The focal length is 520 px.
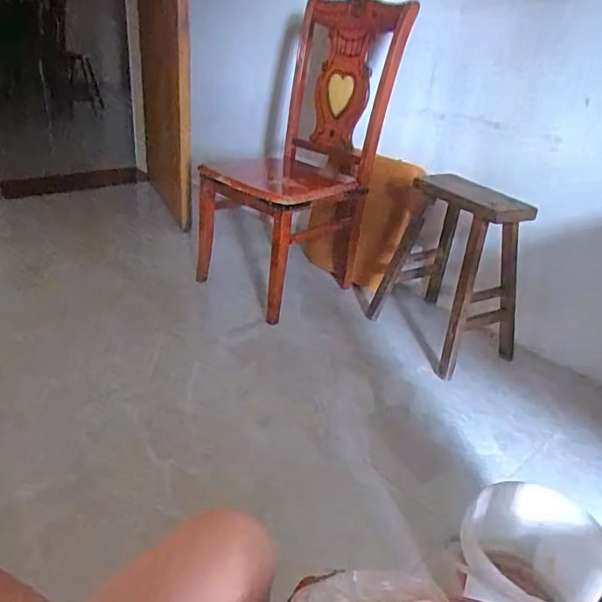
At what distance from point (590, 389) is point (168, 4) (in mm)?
2215

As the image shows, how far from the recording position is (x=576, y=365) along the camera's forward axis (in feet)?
6.07

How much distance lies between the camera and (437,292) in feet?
6.72

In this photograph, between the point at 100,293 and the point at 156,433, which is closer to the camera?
the point at 156,433

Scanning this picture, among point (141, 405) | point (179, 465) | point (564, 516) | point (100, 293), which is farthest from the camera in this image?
point (100, 293)

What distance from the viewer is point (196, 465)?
1.18 m

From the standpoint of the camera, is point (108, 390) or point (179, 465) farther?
point (108, 390)

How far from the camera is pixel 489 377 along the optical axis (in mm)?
1660

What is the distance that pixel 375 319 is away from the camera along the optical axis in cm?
185.1

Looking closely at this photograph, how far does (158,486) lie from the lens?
1137 millimetres

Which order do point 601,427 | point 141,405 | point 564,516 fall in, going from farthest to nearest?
point 601,427 > point 141,405 > point 564,516

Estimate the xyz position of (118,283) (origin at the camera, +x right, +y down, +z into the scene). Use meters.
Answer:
(-0.764, -0.071, 2.164)

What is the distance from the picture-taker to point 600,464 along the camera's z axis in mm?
1318

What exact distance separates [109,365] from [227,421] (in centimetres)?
41.7

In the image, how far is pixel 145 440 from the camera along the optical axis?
1.26 metres

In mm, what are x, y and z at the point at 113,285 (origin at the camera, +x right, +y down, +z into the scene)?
(-787, -64, 2167)

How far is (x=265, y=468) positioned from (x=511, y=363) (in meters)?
0.95

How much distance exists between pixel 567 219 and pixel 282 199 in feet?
4.05

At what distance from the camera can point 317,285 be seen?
6.600 ft

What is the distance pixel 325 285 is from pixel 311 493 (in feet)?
3.28

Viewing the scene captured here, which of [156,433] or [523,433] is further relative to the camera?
[523,433]

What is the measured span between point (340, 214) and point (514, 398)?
0.83 metres

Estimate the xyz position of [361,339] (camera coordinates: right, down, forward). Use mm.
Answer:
(209, 134, 1777)
